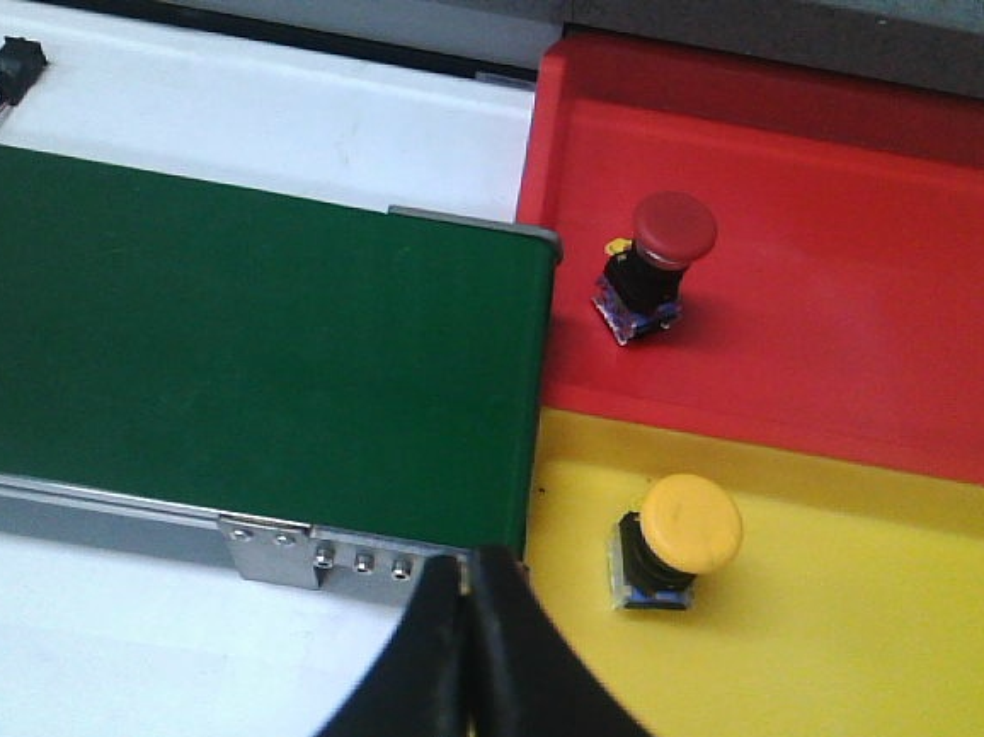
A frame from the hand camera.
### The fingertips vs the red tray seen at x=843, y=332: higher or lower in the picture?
lower

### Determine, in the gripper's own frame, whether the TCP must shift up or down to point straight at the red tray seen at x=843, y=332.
down

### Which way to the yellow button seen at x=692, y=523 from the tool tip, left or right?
right

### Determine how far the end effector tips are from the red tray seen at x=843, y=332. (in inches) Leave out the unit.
15.3

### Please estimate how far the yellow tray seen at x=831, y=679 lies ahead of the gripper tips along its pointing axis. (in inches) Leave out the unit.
7.6

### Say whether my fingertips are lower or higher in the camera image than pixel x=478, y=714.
higher

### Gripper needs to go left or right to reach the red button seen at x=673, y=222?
right

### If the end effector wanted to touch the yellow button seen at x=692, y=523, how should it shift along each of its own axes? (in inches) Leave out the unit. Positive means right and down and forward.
+3.2, +3.3, +6.9

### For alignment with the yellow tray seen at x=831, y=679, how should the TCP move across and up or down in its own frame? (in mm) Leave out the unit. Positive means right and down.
+151, +168

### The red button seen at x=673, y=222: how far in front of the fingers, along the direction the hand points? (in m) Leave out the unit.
0.277

